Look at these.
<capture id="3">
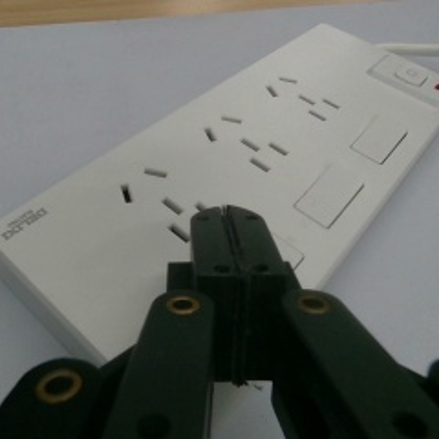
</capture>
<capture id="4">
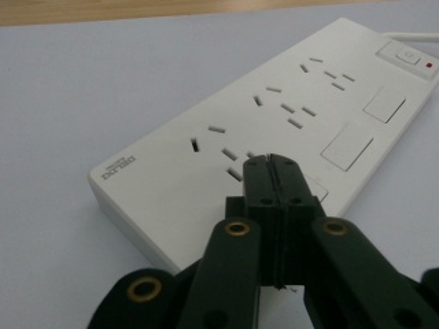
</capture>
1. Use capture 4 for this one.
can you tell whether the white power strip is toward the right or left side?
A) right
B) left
A
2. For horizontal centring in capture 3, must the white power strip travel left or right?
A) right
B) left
B
